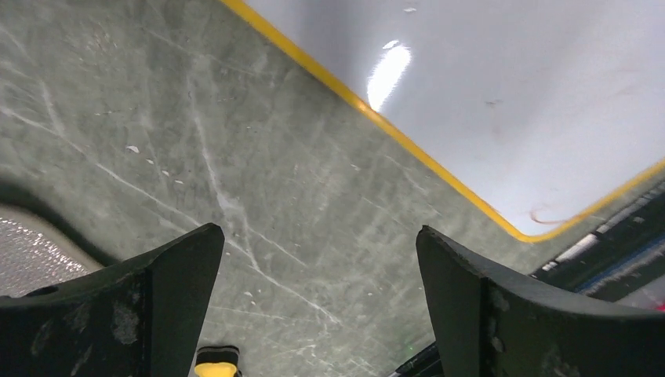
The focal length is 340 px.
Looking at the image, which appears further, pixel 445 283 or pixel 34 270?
pixel 34 270

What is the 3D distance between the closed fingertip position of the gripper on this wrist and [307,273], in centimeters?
12.7

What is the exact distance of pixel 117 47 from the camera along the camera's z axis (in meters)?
0.154

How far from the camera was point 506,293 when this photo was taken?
0.077m

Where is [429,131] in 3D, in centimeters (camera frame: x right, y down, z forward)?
(5.7, -3.4, 19.6)

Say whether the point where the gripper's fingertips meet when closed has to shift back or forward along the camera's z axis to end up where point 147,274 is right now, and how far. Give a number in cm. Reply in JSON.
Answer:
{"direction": "back", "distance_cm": 6.0}

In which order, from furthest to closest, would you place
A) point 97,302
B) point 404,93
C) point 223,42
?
point 404,93, point 223,42, point 97,302

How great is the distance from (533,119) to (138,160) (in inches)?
9.06

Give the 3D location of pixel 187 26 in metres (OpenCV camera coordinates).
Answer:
(-0.065, -0.075, 0.153)

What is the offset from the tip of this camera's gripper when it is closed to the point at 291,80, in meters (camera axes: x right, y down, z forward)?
(-0.014, -0.074, 0.023)

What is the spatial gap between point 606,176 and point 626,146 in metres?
0.023

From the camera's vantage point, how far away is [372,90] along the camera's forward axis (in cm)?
17.8

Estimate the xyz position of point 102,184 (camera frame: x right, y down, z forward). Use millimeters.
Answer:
(-135, -4, 198)

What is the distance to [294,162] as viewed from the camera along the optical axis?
202 mm

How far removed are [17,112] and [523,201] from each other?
305 millimetres

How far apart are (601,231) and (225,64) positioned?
307 millimetres

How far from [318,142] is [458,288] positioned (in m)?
0.120

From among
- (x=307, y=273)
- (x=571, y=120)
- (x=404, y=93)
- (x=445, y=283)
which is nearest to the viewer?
(x=445, y=283)

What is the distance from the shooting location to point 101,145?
0.183 m

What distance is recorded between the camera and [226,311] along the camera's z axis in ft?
0.937

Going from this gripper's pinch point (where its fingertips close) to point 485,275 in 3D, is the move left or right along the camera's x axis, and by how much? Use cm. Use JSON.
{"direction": "right", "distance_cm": 4.7}

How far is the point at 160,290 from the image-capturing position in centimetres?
9.6

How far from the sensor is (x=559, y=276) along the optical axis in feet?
0.996

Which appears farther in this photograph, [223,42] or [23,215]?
[23,215]

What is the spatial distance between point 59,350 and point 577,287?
387 millimetres

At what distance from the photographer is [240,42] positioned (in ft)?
0.522

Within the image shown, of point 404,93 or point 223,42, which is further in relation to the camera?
point 404,93
